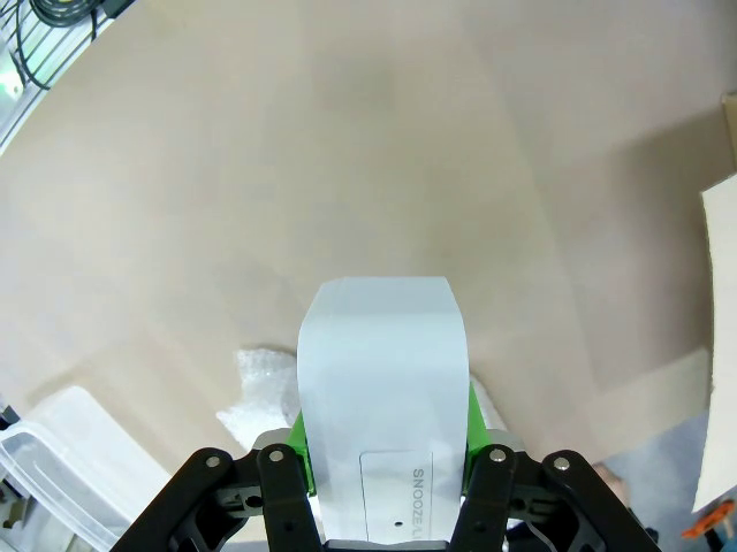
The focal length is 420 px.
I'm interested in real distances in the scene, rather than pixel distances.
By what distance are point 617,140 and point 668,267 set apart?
12.1 centimetres

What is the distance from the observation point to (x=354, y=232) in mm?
298

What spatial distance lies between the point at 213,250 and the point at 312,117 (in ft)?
0.424

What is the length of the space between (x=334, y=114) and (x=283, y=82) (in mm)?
41

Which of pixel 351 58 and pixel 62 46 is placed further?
pixel 62 46

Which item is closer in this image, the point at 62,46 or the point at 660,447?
the point at 62,46

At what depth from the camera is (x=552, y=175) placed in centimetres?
26.6

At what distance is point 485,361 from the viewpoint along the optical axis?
13.47 inches

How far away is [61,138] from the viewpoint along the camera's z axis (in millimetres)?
274

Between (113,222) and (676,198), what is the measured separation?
46.1 centimetres

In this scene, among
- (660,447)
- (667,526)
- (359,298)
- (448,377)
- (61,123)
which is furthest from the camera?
(667,526)

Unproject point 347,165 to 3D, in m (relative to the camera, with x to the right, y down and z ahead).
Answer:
(-0.015, -0.083, 0.276)

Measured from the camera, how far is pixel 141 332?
1.174 feet

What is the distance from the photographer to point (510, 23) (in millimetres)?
222

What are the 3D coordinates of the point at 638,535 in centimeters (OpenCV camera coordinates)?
(5.9, 5.4, 6.6)

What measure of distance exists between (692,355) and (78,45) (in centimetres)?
77.1

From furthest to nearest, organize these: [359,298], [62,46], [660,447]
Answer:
[660,447] → [62,46] → [359,298]

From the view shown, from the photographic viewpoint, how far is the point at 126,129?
0.270 m

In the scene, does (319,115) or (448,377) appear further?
(319,115)

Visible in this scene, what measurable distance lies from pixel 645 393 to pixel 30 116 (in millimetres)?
647

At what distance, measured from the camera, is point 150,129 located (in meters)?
0.270

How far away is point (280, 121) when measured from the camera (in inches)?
10.41

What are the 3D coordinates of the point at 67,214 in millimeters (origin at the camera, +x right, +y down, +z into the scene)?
(-273, -66, 306)
